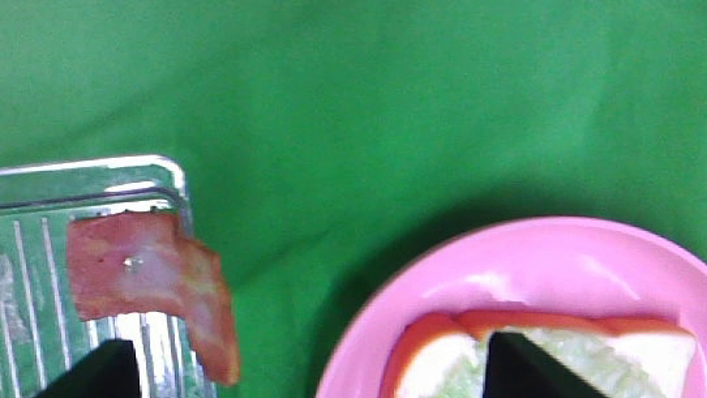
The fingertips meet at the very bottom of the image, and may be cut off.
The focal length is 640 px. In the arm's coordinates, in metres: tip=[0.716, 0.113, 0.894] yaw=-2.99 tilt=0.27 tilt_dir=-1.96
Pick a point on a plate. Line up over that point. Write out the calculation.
Plate: pixel (583, 266)
Going straight down, the gripper lands at: (251, 236)
Offset right in the picture ≈ 0.143 m
Offset up in the picture ≈ -0.012 m
Picture right, in the arm's axes = (cos(yaw), sin(yaw)) = (cos(-2.99), sin(-2.99)) = (-0.989, -0.151)
Picture up, in the arm's axes = (-sin(yaw), cos(yaw)) = (0.151, -0.989)
Move = offset right × picture right + offset up × picture up = 0.143 × (-0.989, -0.151) + (-0.012) × (0.151, -0.989) = (-0.143, -0.010) m
Target = tip + move = (0.716, 0.113) + (-0.143, -0.010) = (0.573, 0.103) m
Distance to move = √((-0.143)² + (-0.010)²) = 0.143 m
Lined up to begin with (within 0.02 m)? 0.143 ≥ 0.02, so no
